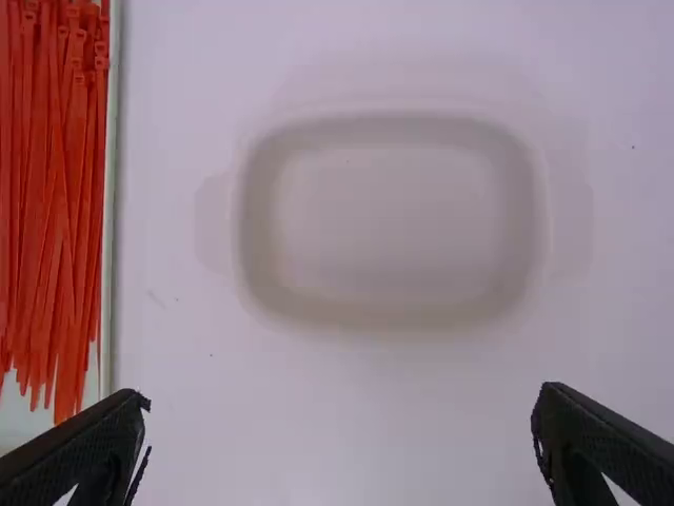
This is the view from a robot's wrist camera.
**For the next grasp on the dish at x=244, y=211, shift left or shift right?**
Left

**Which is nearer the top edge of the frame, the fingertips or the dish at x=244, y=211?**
The dish at x=244, y=211

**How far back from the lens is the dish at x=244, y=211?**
267 millimetres

